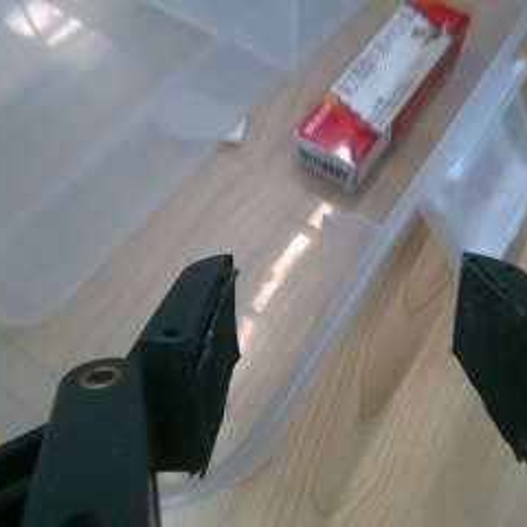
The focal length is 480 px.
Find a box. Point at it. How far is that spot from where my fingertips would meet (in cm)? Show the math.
Where the fingertips would meet: pixel (340, 290), depth ≈ 11.2 cm
Box: pixel (343, 137), depth ≈ 24.2 cm
Forward = object depth − fingertip depth = 24.2 − 11.2 = 13.0 cm
Right of the fingertips ≈ 1.4 cm
Down from the fingertips ≈ -7.0 cm
Total distance = √(forward² + right² + down²) = √(13.0² + 1.4² + (-7.0)²) = 14.8 cm
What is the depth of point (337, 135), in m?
0.243
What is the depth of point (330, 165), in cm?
24.7
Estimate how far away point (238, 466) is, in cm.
19.8
